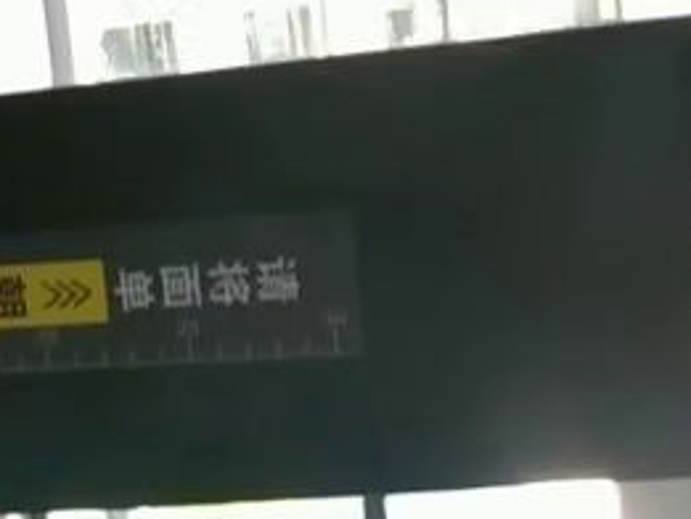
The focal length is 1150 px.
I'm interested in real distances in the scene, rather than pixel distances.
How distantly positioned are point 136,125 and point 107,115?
11 mm

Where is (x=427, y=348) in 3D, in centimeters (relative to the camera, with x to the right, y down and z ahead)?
(2.5, 2.9, 39.9)

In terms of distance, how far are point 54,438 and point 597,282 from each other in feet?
0.630

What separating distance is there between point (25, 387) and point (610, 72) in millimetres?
225

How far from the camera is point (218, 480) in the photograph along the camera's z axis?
409 millimetres

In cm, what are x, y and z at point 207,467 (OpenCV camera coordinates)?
(-5.0, 7.2, 40.8)

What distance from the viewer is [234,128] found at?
387 mm

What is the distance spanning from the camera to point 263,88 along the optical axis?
384mm

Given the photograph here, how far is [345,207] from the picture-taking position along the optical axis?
0.391m

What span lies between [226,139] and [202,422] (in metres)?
0.099

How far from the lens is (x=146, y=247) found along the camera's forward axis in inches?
15.46

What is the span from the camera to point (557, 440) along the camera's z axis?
405 mm

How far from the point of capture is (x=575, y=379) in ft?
1.315

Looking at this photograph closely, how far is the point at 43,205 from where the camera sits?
1.277ft

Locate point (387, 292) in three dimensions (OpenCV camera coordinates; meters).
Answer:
(0.012, 0.010, 0.395)

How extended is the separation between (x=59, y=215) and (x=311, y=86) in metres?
0.098

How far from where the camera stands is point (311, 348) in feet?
1.310
